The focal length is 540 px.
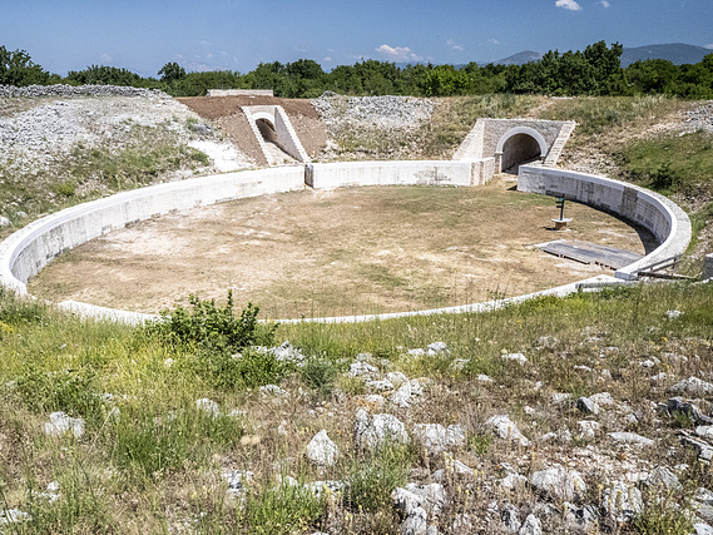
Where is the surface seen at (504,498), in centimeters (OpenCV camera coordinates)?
(99, 155, 365)

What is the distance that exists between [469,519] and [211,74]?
210 feet

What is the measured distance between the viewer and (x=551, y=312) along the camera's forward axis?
980cm

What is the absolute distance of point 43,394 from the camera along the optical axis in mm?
4966

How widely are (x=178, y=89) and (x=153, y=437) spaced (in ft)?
180

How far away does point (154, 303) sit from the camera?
45.4 feet

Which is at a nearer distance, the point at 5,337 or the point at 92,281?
the point at 5,337

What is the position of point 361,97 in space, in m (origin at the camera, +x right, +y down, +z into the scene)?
(0.32, -11.31, 35.71)

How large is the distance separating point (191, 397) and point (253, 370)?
3.19 feet

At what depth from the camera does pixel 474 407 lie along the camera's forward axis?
509 centimetres

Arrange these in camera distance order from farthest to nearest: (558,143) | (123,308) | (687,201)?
(558,143) > (687,201) > (123,308)

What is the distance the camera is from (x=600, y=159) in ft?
89.7

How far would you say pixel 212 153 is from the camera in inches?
1076

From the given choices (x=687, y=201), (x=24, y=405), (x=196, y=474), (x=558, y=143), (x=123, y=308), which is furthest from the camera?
(x=558, y=143)

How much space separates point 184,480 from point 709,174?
23.6 metres

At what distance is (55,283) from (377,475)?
48.6ft

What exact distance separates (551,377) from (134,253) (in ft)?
51.5

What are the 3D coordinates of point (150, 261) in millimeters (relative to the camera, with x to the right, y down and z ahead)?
(-6704, -204, 17341)

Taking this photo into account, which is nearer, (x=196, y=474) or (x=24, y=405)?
(x=196, y=474)

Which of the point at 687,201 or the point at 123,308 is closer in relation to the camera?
the point at 123,308

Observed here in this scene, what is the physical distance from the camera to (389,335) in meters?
8.38

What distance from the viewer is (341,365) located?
643 cm

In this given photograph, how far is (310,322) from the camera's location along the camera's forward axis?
10096mm
